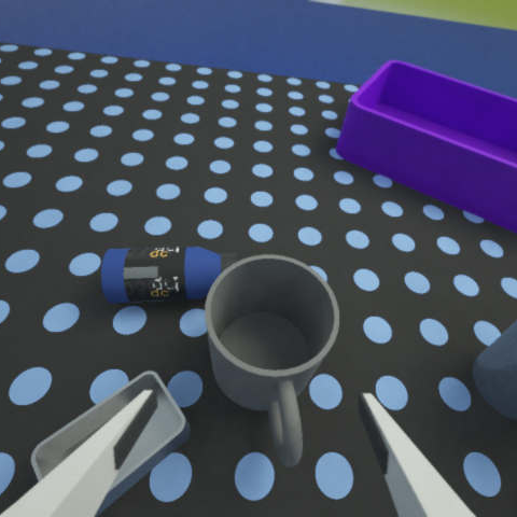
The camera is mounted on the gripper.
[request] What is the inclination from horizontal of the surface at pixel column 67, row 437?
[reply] approx. 90°
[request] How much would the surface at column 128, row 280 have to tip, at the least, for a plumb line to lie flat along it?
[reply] approx. 45°
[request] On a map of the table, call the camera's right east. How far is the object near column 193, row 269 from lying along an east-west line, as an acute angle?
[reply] approx. 5°
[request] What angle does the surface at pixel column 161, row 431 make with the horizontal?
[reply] approx. 0°
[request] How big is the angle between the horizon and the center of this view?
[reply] approx. 53°
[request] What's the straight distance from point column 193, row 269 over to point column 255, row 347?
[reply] approx. 7.6 cm
